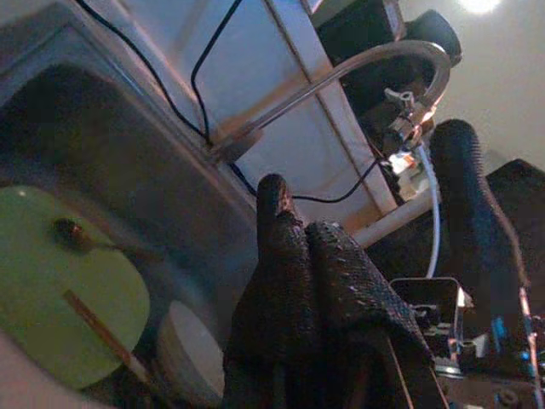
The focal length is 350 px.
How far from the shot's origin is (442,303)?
177 mm

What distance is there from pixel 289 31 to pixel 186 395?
49.6cm

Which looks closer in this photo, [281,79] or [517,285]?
[517,285]

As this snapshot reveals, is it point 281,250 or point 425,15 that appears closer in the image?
point 281,250

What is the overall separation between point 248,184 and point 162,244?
19.6 centimetres

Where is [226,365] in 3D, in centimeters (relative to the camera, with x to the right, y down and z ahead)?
(-0.8, 2.8, 6.0)

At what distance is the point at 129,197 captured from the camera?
1.599 ft

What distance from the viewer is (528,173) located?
1.811 feet

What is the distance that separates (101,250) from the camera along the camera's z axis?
1.474ft

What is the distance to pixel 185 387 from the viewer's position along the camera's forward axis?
0.420 meters

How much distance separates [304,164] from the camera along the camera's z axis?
2.159ft

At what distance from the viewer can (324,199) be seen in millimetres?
726

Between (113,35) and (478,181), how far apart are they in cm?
47.1

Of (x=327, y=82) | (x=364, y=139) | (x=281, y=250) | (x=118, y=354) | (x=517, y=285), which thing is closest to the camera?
(x=281, y=250)

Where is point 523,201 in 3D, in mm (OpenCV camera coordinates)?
(394, -8, 531)

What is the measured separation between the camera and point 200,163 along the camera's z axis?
506 mm

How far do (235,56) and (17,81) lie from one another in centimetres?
31.4

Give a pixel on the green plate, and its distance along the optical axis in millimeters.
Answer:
(59, 282), 366 millimeters
